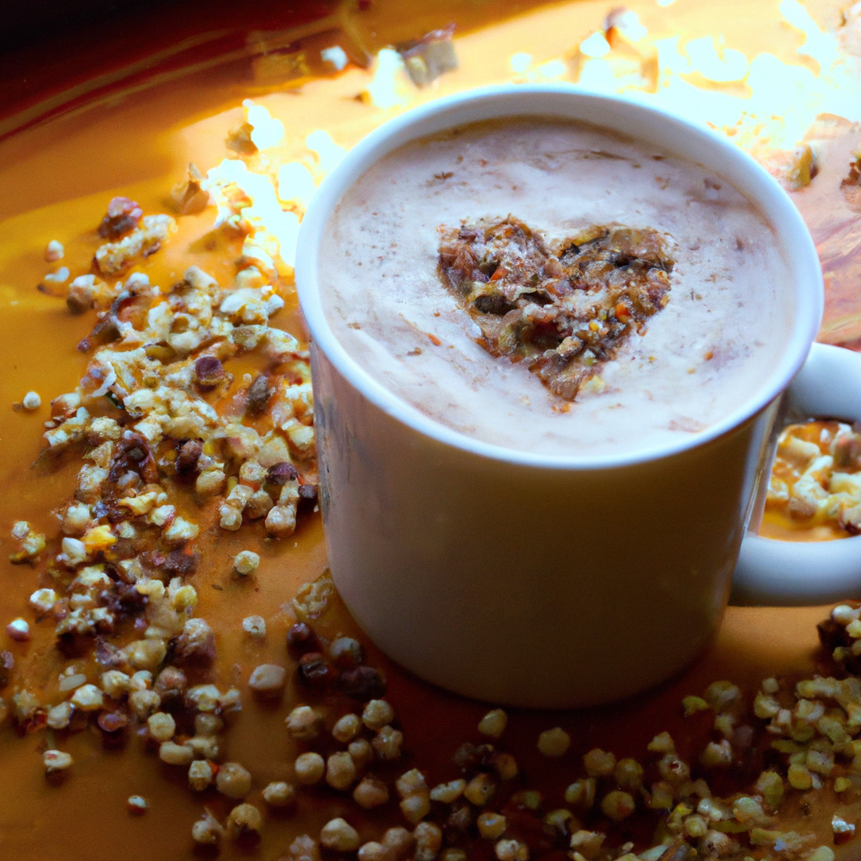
the white ceramic mug located at (x=537, y=520) compared to the surface at (x=185, y=699), nearer	The white ceramic mug located at (x=537, y=520).
the surface at (x=312, y=659) depth estimate	30cm.
the surface at (x=750, y=187) distance from viewpoint	27cm.
depth reading for the surface at (x=850, y=631)	30cm.
